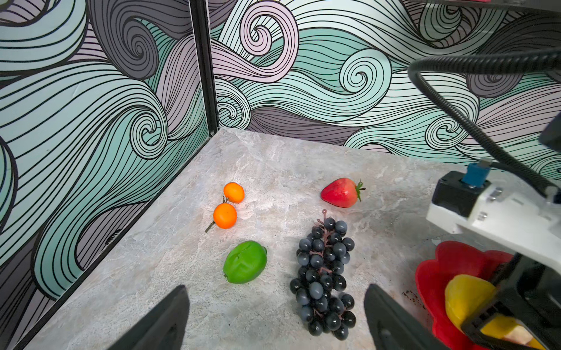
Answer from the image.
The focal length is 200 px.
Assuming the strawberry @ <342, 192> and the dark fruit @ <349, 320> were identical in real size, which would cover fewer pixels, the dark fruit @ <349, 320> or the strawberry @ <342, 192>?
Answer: the strawberry
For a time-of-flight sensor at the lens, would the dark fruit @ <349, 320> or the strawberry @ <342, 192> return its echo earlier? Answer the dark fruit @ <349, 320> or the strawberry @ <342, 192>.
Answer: the dark fruit
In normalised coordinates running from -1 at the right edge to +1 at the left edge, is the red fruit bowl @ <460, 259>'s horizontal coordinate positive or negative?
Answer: negative
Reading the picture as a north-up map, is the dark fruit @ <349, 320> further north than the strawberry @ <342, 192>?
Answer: no
